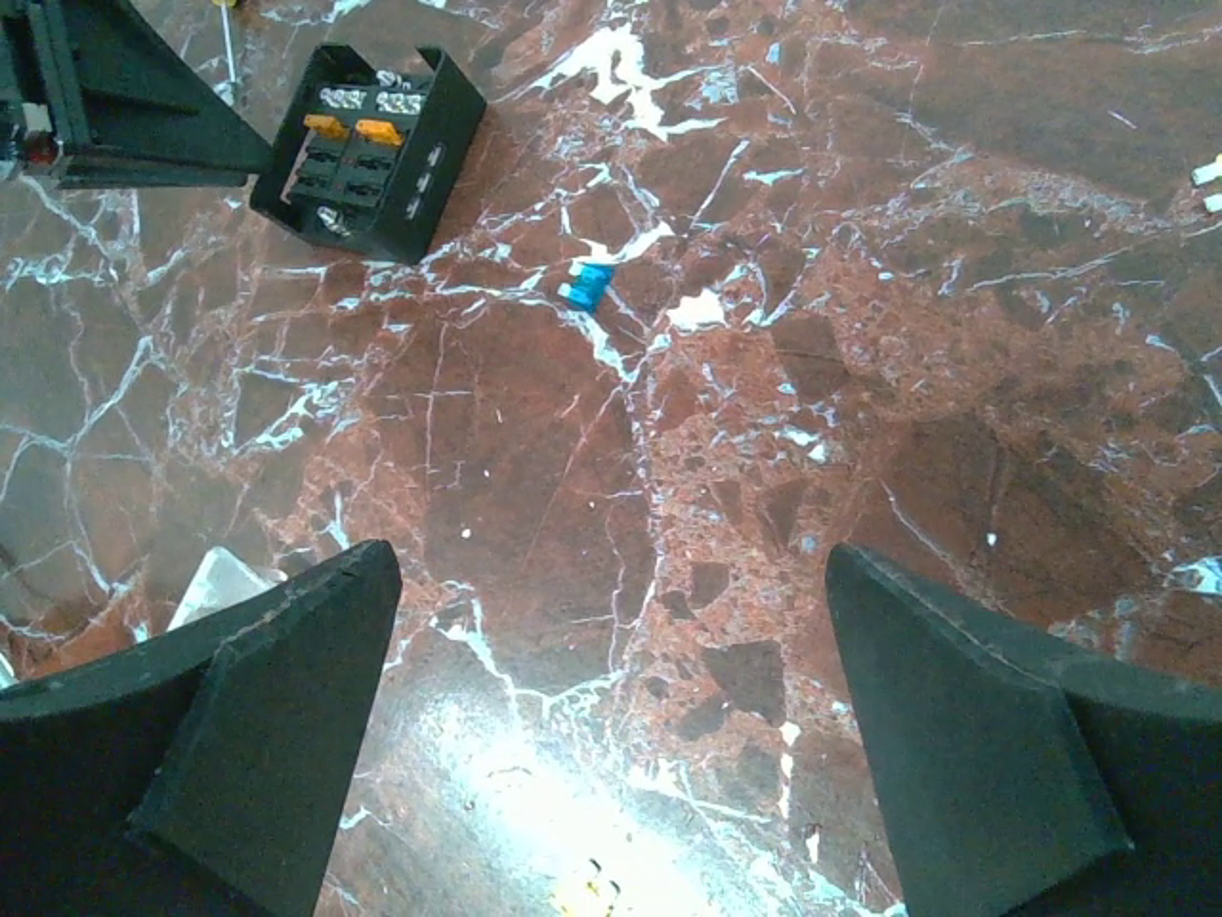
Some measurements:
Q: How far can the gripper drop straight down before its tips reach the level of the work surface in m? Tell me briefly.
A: The tips are 0.108m up.
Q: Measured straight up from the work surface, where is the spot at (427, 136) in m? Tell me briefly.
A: Its height is 0.024m.
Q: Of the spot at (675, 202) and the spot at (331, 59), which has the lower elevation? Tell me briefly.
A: The spot at (675, 202) is lower.
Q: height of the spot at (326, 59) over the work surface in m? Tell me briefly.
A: It's 0.029m up.
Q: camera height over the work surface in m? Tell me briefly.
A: It's 0.242m up.
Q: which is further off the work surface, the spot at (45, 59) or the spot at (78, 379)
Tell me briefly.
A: The spot at (45, 59) is higher.
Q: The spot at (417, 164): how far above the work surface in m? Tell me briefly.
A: It's 0.022m up.
